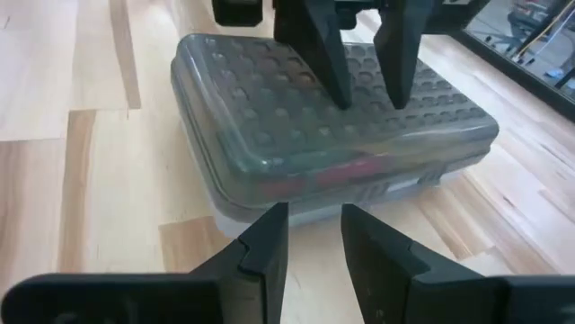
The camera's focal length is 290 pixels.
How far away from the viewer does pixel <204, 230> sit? About 16.2 centimetres
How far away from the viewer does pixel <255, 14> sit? About 21.0 centimetres
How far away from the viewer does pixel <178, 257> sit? About 14.8 centimetres
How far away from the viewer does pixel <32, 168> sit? About 15.9 centimetres
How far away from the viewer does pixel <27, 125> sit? About 17.7 centimetres
